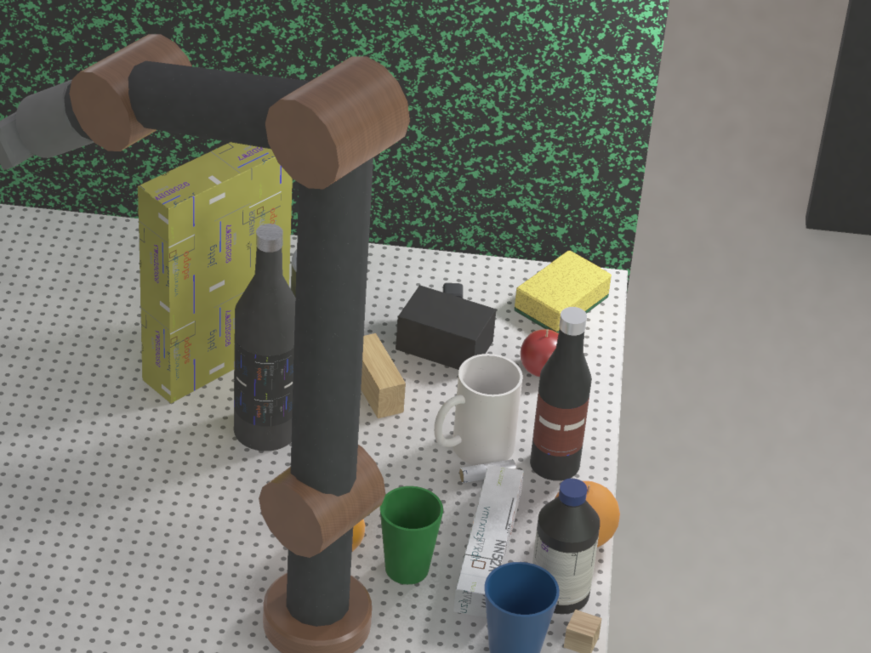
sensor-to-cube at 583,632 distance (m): 2.65
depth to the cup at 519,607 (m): 2.67
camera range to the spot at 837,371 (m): 4.25
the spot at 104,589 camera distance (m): 2.70
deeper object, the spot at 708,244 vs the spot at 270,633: spot at 708,244
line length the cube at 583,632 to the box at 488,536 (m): 0.17
